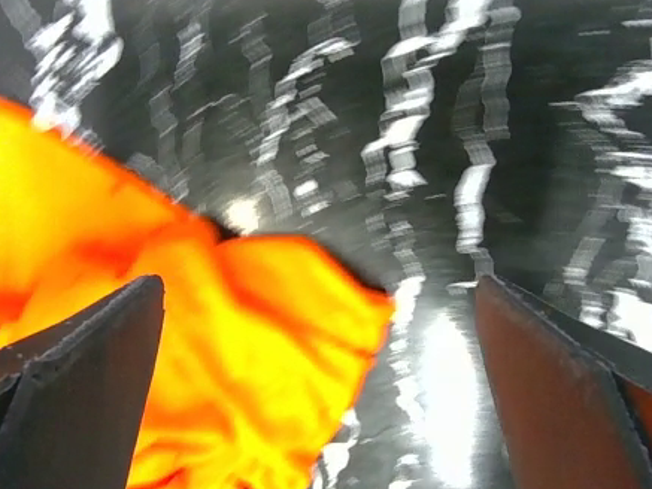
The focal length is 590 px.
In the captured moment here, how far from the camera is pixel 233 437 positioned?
32.5cm

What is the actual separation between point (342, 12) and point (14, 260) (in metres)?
0.265

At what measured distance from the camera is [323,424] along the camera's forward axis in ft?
1.098

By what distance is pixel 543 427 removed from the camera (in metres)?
0.108

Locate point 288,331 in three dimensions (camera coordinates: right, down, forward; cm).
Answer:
(-2.0, 4.6, 31.6)

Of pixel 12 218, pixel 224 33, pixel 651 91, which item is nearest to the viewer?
pixel 651 91

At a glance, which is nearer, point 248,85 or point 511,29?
point 511,29

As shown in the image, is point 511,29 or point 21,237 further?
point 21,237

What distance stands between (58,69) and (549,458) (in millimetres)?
357

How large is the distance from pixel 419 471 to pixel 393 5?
27.0 centimetres

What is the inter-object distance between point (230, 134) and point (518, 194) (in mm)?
166

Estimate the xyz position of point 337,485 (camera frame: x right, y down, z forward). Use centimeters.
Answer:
(0.7, 14.9, 37.1)

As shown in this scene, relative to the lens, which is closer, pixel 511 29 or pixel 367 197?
pixel 511 29

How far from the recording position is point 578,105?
0.298m

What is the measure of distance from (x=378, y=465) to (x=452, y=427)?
2.08 inches

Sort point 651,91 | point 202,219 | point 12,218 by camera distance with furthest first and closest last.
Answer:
point 12,218 > point 202,219 > point 651,91

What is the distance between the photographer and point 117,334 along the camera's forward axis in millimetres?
119

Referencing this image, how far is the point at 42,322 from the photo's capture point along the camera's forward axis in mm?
340

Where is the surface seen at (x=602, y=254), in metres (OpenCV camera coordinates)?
(0.147, 0.005, 0.310)

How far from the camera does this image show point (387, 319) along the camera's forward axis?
338 millimetres

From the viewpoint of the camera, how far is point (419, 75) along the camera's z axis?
1.023 ft

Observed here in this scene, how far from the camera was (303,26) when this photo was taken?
320 mm

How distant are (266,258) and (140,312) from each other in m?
0.193
